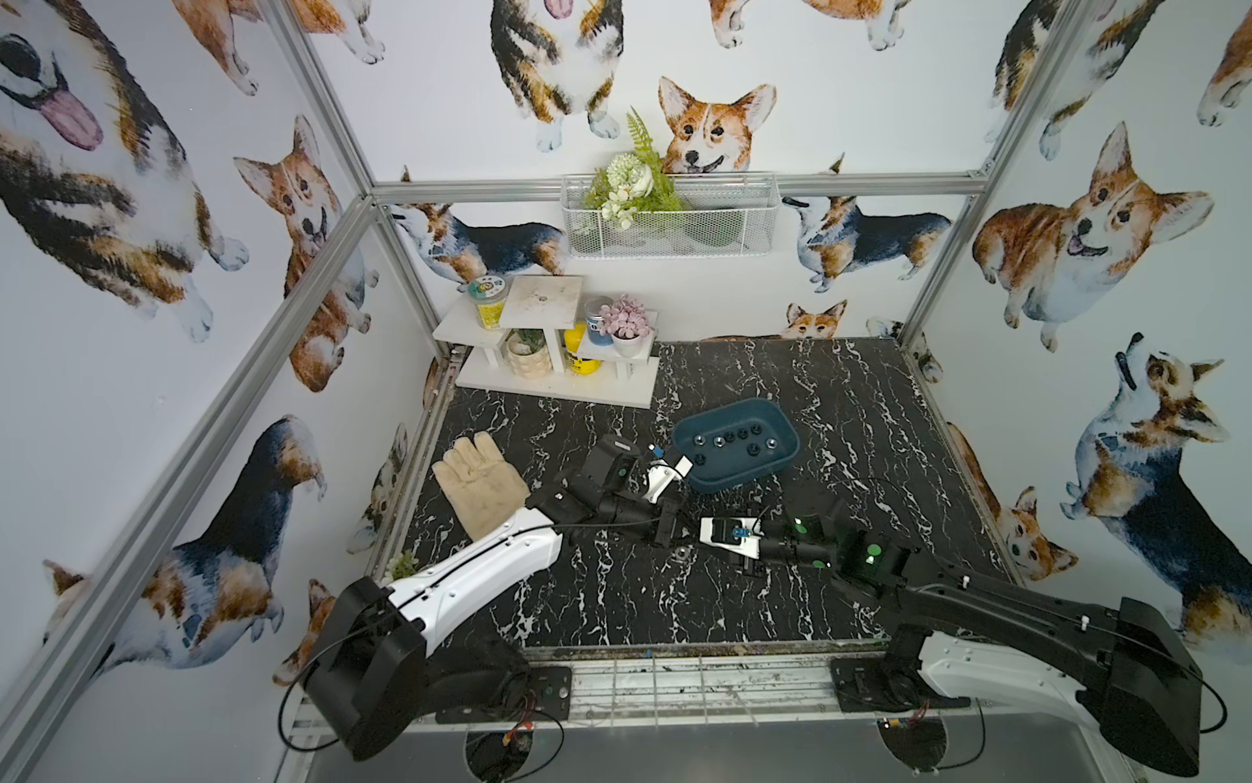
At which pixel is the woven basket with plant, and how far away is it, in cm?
(529, 357), 110.5 cm
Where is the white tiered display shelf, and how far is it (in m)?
(542, 348), 1.108 m
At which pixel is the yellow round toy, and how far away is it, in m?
(574, 337), 1.065 m
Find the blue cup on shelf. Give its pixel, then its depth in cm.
(593, 305), 98.5 cm
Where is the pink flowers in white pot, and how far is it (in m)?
(625, 320), 0.915 m
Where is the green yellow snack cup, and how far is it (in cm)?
(489, 292), 99.5 cm
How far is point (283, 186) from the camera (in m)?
0.739
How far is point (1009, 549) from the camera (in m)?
0.945
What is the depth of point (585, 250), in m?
0.916
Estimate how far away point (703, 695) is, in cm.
75.5
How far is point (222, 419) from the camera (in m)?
0.584
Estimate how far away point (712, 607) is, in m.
0.839
